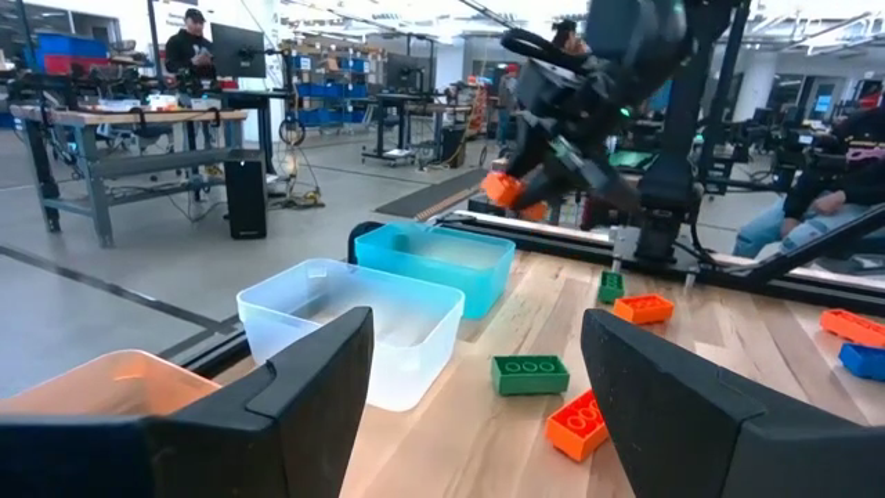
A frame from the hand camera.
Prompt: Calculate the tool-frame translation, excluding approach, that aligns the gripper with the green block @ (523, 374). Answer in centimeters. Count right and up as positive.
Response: 5.7, -17.7

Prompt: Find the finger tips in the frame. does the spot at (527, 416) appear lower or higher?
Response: lower

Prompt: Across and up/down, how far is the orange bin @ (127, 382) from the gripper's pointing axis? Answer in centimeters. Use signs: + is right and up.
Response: -23.5, -13.7

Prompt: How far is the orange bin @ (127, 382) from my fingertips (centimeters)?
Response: 31.8

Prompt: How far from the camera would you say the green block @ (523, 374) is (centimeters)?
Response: 39.1

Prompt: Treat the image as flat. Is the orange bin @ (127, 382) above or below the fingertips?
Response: below

